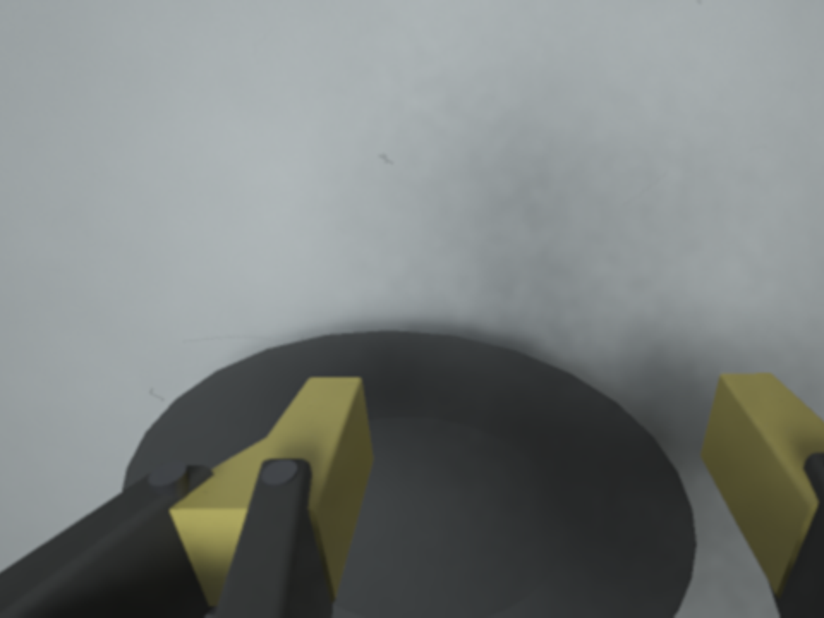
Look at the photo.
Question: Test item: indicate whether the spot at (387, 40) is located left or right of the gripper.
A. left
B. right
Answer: A. left

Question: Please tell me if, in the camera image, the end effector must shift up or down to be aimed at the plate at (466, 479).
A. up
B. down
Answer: B. down

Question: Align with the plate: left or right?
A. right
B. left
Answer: B. left

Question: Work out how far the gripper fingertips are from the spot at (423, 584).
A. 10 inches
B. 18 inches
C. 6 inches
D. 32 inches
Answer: C. 6 inches

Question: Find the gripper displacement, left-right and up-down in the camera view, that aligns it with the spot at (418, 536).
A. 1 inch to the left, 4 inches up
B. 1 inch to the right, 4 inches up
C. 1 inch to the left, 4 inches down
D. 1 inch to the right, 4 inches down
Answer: C. 1 inch to the left, 4 inches down

